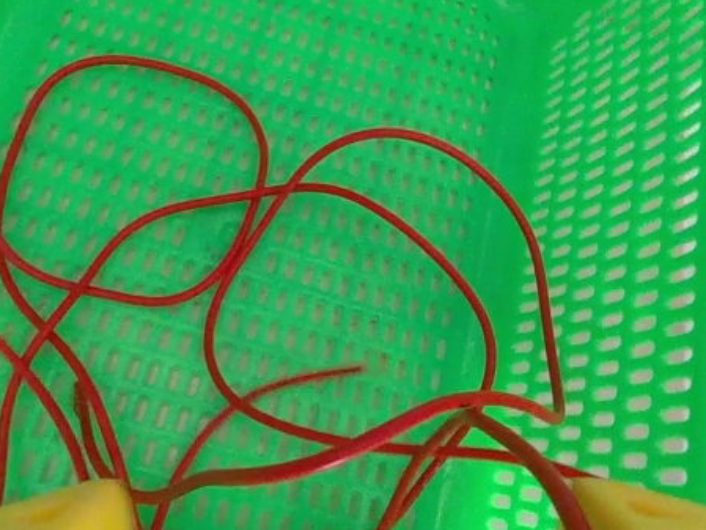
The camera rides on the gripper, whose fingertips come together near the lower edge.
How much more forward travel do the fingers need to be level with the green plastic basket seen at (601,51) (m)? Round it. About 0.17 meters.
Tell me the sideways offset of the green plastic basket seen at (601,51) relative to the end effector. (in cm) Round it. Close to 9 centimeters to the right.
